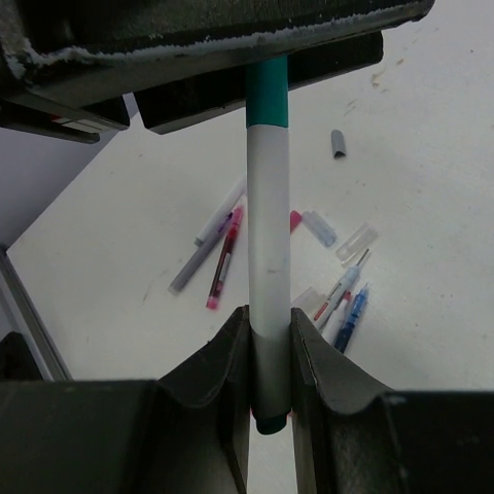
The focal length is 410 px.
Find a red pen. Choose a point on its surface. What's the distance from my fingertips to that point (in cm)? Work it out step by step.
Where the fingertips would meet: pixel (269, 302), depth ≈ 14.9 cm
Red pen: pixel (227, 249), depth ≈ 41.3 cm
Forward = object depth − fingertip depth = 41.3 − 14.9 = 26.4 cm
Right of the fingertips ≈ -4.5 cm
Down from the fingertips ≈ -2.2 cm
Total distance = √(forward² + right² + down²) = √(26.4² + (-4.5)² + (-2.2)²) = 26.9 cm
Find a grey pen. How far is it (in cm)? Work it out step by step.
Position in the image: (188, 270)
Edge pixels: (172, 292), (232, 213)
Apparent size = √((232 − 172)² + (292 − 213)²) = 99 px
Physical size ≈ 10.3 cm
Distance = focal length × physical size ÷ apparent size = 410 × 10.3 ÷ 99 = 42.7 cm
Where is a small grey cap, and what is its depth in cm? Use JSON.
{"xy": [338, 136], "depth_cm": 42.0}
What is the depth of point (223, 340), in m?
0.108
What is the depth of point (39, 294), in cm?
50.4
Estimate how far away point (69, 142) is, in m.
0.589
